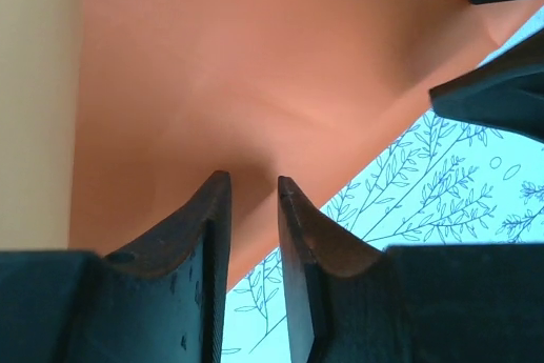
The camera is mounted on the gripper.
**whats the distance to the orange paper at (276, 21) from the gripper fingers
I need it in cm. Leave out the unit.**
6.2

